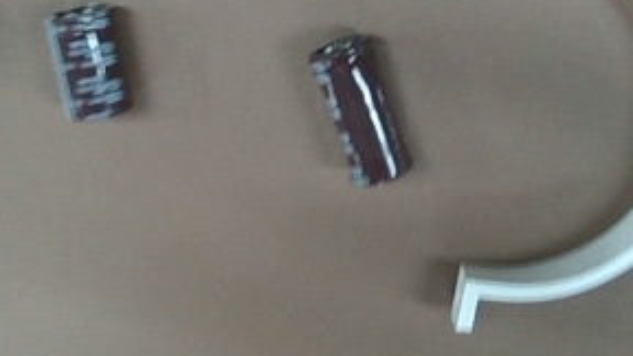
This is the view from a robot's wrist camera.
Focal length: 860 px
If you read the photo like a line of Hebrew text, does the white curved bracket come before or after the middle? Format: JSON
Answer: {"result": "before"}
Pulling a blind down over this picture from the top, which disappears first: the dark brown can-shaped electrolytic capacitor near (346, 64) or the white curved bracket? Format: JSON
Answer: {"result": "the dark brown can-shaped electrolytic capacitor"}
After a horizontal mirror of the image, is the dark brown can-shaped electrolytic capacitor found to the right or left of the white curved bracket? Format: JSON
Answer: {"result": "right"}
